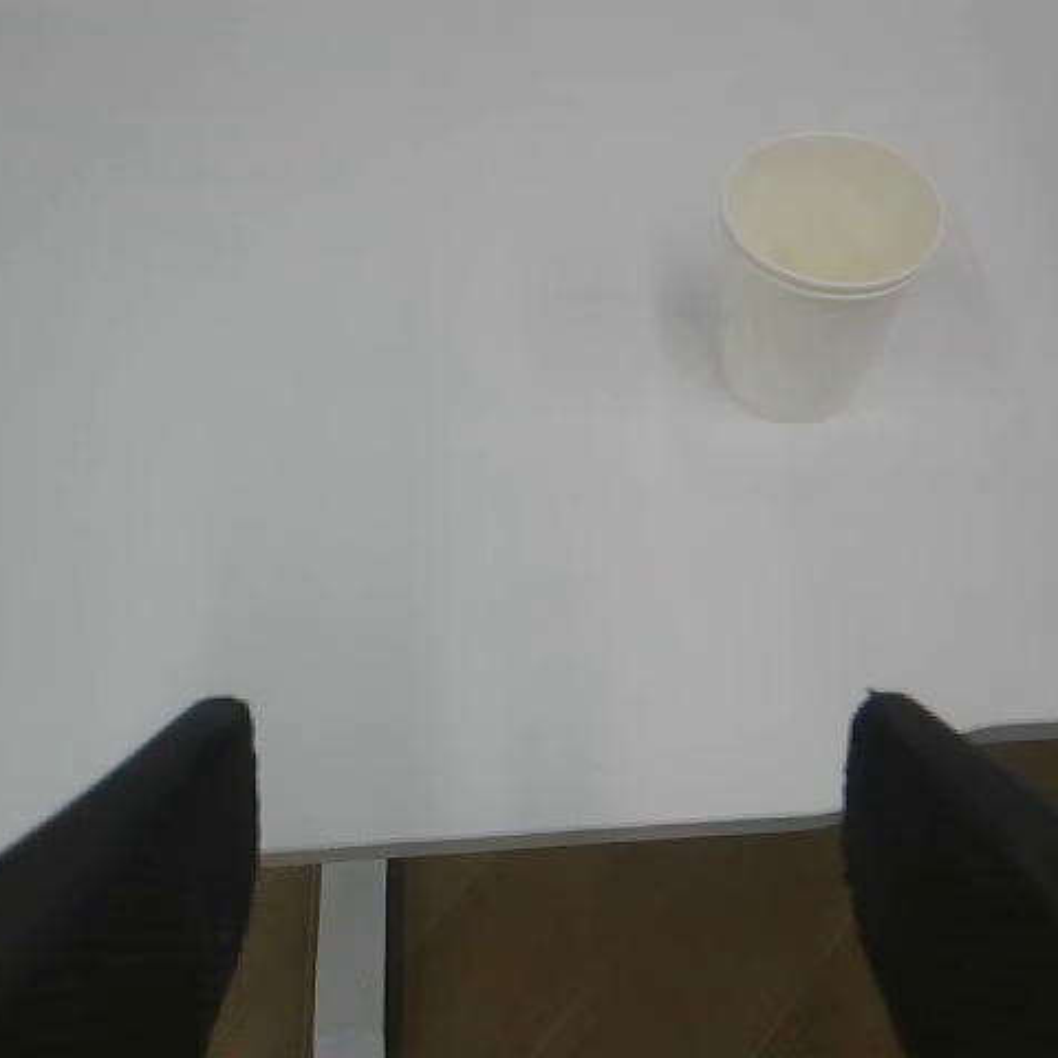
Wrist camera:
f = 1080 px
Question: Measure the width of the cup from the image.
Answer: about 62 mm

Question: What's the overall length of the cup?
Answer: about 102 mm

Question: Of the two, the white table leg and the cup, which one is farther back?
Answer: the white table leg

